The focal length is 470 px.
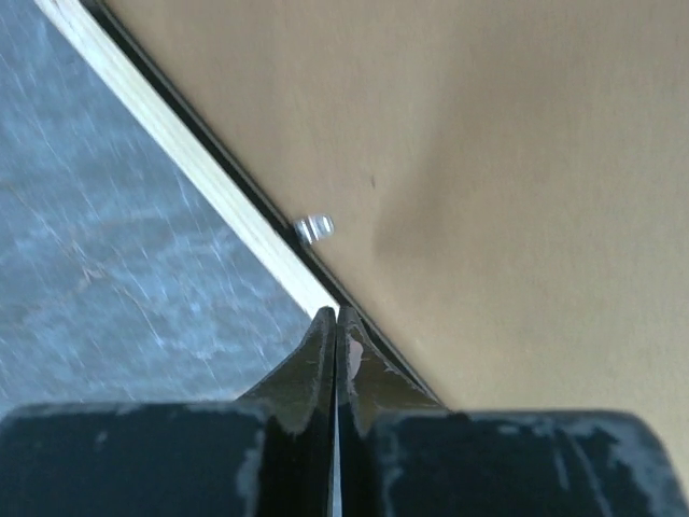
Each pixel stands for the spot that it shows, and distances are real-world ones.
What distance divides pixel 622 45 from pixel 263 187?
0.406 ft

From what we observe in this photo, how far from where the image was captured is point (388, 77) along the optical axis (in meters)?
0.149

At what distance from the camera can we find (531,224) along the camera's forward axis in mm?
154

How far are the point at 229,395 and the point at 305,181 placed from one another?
144 millimetres

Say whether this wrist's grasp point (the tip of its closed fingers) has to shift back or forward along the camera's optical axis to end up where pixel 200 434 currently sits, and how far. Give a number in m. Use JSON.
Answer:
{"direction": "back", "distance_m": 0.116}

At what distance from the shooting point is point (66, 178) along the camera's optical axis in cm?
22.3

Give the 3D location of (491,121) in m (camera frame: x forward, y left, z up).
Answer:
(0.144, -0.045, 0.042)

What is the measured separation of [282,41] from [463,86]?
6.2 cm

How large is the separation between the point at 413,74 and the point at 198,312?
157 millimetres

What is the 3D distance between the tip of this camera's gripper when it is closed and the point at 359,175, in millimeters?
52

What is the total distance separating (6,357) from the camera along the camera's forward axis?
31.2 cm

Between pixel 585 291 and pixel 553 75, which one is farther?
pixel 585 291

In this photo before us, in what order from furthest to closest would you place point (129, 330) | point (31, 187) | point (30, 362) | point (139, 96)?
1. point (30, 362)
2. point (129, 330)
3. point (31, 187)
4. point (139, 96)

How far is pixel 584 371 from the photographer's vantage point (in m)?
0.173

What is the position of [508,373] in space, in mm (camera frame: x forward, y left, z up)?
(183, -65, -45)

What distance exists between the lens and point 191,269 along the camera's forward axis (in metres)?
0.225

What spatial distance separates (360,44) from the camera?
0.148 meters

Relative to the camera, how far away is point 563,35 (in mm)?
128

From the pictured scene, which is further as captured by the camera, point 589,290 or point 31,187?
point 31,187

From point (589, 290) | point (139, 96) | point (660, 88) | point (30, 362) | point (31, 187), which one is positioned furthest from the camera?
point (30, 362)

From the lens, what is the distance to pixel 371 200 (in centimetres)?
16.7

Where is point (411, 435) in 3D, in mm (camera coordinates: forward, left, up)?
(33, -5, -13)

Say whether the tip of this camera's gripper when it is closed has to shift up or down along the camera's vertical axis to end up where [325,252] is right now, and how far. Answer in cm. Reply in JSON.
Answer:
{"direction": "up", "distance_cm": 2.2}

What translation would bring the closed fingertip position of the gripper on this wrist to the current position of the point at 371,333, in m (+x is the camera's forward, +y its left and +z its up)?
(0.043, -0.014, -0.012)

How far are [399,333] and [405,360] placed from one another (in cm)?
1.3

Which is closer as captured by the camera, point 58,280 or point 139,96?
point 139,96

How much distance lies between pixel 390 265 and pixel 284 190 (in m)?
0.049
